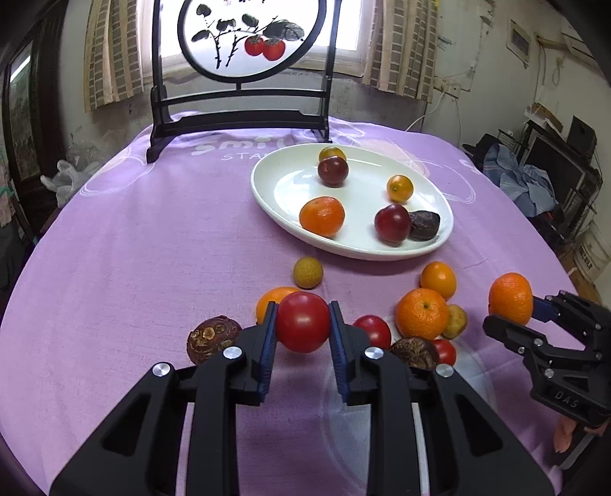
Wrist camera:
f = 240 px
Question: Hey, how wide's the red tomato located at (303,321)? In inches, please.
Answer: 1

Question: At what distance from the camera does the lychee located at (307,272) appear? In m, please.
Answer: 0.19

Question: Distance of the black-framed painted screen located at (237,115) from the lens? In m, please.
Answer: 0.40

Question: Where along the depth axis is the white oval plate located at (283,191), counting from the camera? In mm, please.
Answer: 286

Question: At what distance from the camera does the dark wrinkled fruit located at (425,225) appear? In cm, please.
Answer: 23

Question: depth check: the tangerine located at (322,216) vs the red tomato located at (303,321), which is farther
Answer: tangerine

